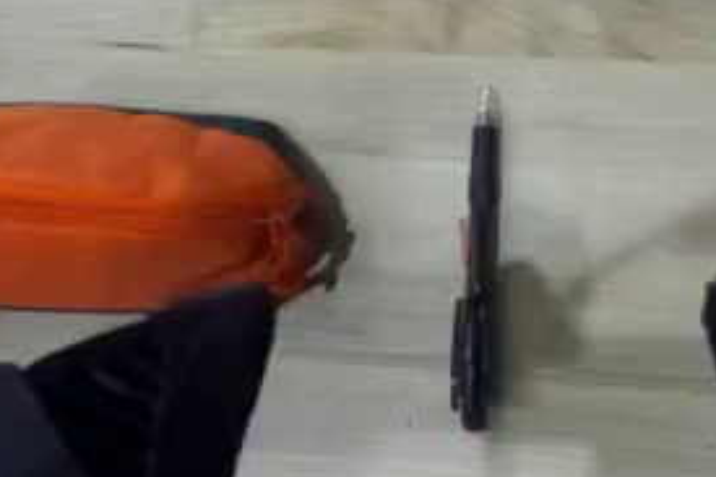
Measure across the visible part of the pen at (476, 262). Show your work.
Physical size ≈ 13.9 cm
Endpoints: (472, 431), (481, 100)
Apparent size = √((481 - 472)² + (431 - 100)²) = 331 px
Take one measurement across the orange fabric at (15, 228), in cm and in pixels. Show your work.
Physical size ≈ 8.1 cm
Endpoints: (12, 306), (20, 106)
Apparent size = √((20 - 12)² + (306 - 106)²) = 200 px
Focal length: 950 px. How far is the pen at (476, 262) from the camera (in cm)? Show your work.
Depth = focal length · physical size / apparent size = 950 · 13.9 / 331 = 39.9 cm
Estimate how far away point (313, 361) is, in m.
0.415
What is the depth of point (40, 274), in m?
0.367
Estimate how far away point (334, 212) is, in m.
0.417
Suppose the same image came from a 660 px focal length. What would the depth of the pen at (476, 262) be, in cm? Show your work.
Depth = focal length · physical size / apparent size = 660 · 13.9 / 331 = 27.7 cm
